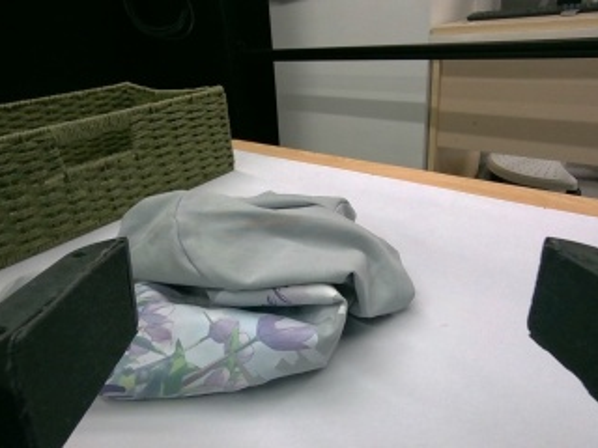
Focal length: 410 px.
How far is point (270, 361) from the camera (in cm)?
21.8
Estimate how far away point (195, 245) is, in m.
0.243
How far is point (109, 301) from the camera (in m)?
0.082
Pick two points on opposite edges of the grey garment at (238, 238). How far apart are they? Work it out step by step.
Real size ≈ 19.3 cm
Endpoints: (123, 219), (402, 266)
Size in the image = √((402 − 123)² + (266 − 219)²) = 283 px
